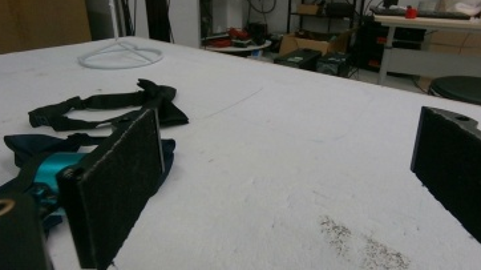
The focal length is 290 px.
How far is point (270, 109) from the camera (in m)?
0.326
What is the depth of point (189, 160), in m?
0.231
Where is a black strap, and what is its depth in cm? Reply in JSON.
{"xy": [156, 97], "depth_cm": 30.9}
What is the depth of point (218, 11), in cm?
306.5
